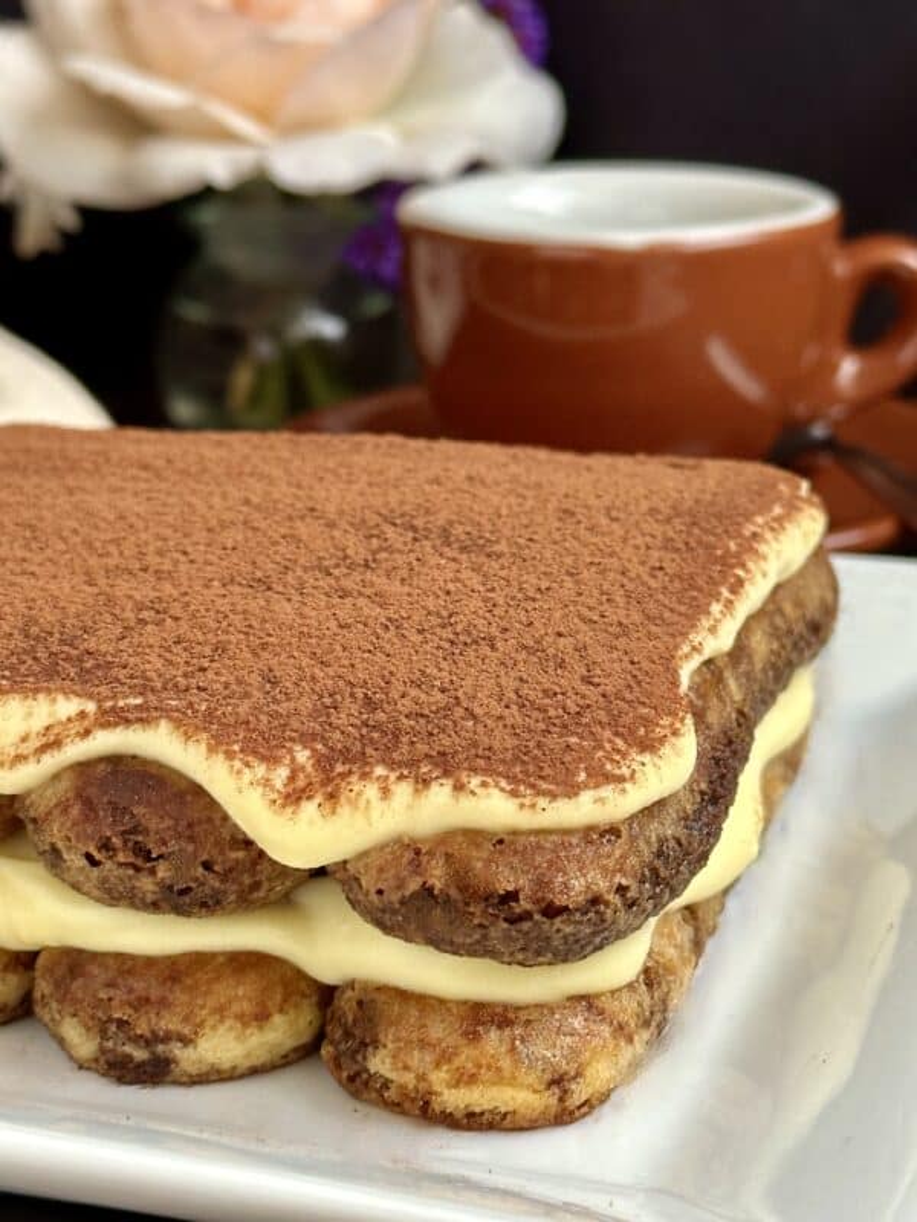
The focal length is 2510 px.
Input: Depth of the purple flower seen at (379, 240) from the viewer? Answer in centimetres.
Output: about 60.8 centimetres
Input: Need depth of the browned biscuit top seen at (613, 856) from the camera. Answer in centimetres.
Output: about 34.1 centimetres
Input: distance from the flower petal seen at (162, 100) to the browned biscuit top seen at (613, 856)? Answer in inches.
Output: about 10.0 inches
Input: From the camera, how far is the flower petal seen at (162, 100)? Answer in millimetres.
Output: about 534 millimetres
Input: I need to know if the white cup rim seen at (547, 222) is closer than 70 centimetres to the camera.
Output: yes
